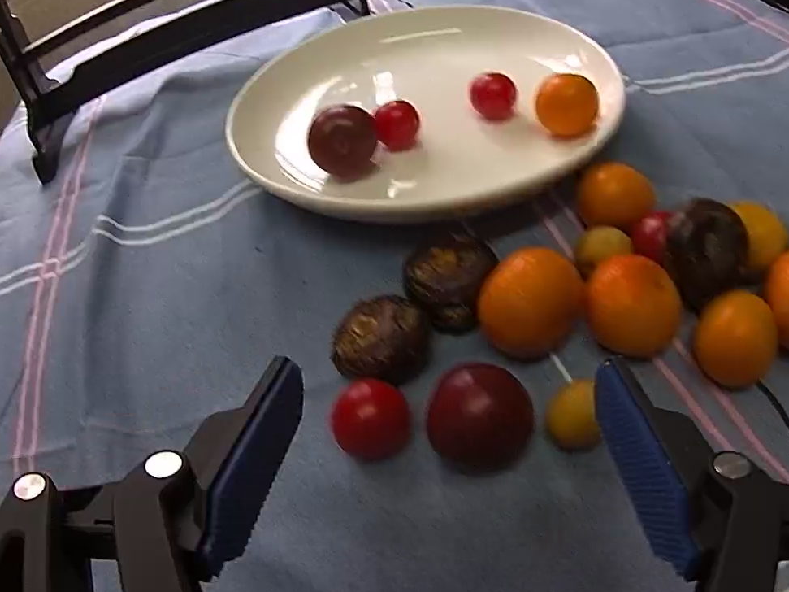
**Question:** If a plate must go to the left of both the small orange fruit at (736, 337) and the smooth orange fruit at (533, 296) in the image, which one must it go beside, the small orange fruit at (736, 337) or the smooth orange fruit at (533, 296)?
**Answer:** the smooth orange fruit

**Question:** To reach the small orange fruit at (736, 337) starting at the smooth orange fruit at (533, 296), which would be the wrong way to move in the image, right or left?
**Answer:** left

